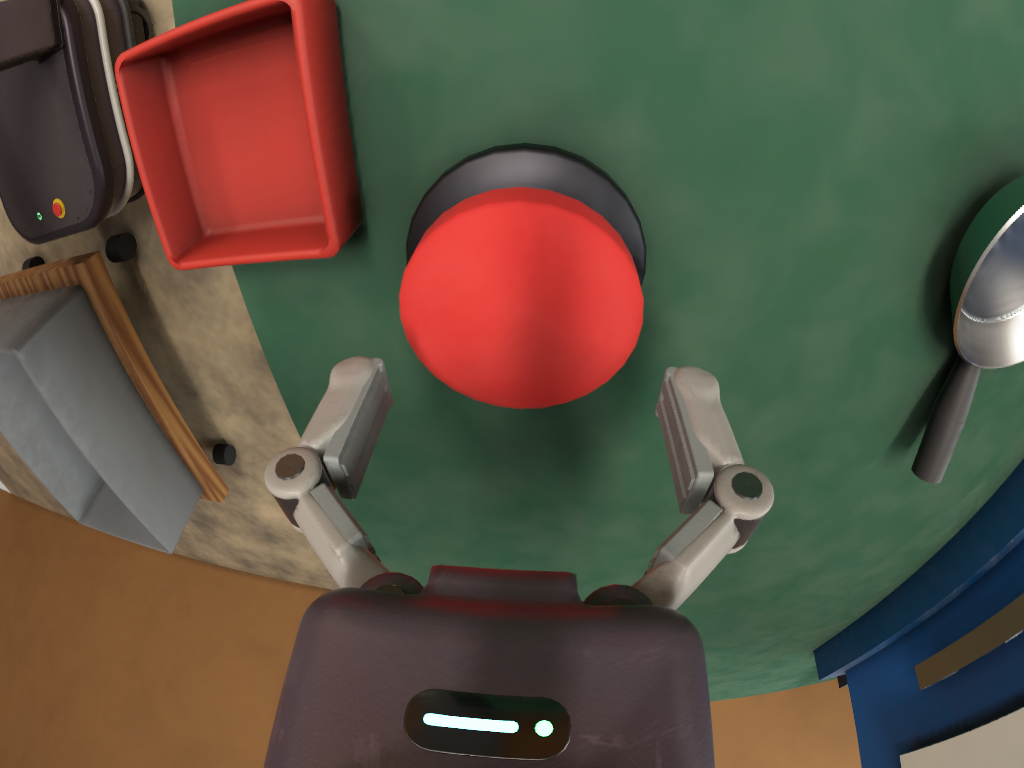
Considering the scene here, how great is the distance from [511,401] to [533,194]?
0.225 ft

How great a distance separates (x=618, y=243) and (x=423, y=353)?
0.069m

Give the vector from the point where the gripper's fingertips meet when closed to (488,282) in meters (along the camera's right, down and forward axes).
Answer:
(-0.009, -0.028, 0.010)

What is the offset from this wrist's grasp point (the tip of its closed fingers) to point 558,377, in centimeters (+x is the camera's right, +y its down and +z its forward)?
(1.2, -0.2, 3.1)

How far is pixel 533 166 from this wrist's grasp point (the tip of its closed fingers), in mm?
73

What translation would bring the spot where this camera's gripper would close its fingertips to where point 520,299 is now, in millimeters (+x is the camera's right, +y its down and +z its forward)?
(0, -24, 13)

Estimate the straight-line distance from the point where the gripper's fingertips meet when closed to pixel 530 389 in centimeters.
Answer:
3.5

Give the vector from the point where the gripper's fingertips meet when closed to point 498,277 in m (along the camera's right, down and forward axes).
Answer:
(-0.007, -0.029, 0.008)

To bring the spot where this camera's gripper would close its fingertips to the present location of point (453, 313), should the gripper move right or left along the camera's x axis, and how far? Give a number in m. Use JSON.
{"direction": "left", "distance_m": 0.020}

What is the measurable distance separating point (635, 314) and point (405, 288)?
0.226 feet

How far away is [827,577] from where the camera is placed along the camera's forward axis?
35.3 centimetres

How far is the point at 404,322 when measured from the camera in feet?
0.476

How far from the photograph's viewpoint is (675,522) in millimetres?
288

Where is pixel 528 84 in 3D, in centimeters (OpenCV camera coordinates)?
(0.5, -9.6, 13.1)

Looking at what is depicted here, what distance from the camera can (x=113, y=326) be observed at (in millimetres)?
926

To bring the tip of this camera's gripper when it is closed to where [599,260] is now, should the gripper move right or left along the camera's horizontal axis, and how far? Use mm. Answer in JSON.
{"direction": "right", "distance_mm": 21}

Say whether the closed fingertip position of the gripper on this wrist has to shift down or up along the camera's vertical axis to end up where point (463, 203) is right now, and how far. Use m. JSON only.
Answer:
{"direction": "up", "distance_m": 0.051}

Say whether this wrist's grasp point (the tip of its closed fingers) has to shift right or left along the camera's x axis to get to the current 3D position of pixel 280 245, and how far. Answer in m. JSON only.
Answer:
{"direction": "left", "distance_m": 0.086}

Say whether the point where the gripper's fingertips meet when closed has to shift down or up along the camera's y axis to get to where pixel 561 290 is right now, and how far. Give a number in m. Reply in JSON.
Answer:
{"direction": "up", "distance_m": 0.026}

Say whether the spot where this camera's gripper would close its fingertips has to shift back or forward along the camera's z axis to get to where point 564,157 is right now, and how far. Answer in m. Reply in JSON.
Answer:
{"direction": "forward", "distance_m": 0.021}
